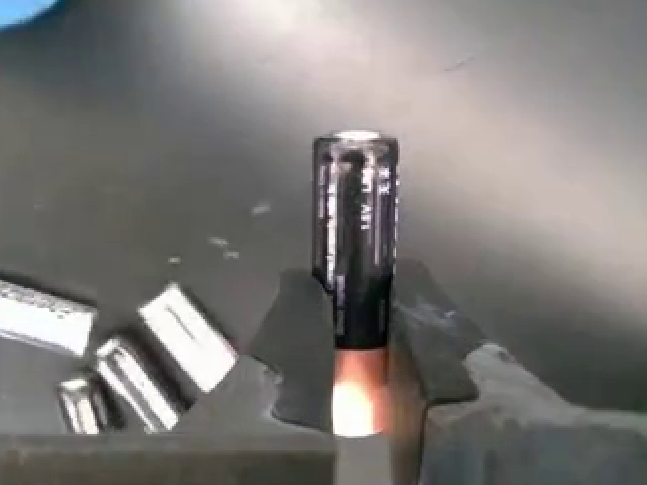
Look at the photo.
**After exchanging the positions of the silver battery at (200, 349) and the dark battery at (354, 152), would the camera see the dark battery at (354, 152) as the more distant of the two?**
yes

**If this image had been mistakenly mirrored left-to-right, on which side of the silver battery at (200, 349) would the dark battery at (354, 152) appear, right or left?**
left

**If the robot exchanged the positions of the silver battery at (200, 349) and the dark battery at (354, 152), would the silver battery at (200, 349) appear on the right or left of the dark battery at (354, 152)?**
right

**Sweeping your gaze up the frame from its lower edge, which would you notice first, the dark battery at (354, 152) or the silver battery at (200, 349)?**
the silver battery

